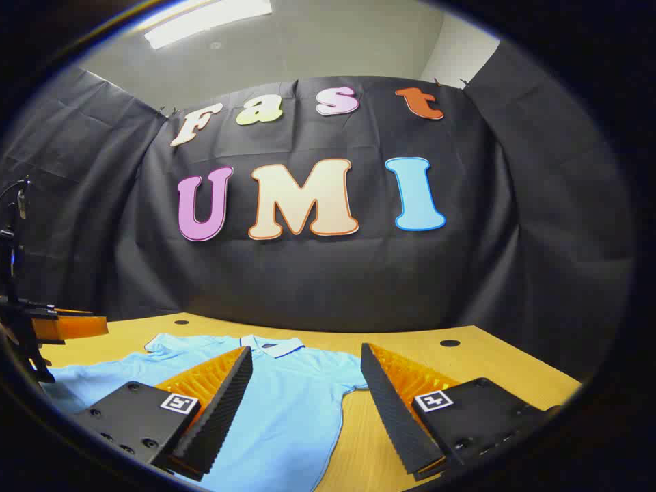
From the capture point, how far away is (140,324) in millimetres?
454

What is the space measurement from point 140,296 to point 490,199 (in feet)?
5.136

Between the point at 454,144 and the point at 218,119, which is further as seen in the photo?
the point at 218,119

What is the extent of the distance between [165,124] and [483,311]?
1908 mm

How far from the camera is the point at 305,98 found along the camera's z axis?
817 millimetres

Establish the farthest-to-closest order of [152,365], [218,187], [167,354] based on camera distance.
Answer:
[218,187]
[167,354]
[152,365]

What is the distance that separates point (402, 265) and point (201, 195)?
0.792 meters

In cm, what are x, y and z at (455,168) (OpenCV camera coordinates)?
(49.1, -33.4, 67.9)

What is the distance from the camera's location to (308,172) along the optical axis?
28.65 inches

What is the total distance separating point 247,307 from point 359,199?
570 millimetres

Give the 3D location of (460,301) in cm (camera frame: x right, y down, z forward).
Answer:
(45.8, 21.0, 62.7)

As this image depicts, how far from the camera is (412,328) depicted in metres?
0.635

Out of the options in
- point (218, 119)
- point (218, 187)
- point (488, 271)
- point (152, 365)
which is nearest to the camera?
point (152, 365)

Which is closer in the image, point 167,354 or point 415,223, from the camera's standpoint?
point 167,354

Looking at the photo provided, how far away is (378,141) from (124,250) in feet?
4.227

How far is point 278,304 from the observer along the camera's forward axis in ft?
2.258

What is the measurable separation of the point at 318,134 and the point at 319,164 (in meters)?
0.172

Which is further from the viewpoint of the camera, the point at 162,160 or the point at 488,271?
the point at 162,160

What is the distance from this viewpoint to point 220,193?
0.718 metres

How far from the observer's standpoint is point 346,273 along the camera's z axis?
26.22 inches

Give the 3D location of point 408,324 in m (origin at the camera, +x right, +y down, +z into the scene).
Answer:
(0.267, 0.285, 0.636)

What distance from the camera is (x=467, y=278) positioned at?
629 millimetres

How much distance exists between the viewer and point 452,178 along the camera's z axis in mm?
673
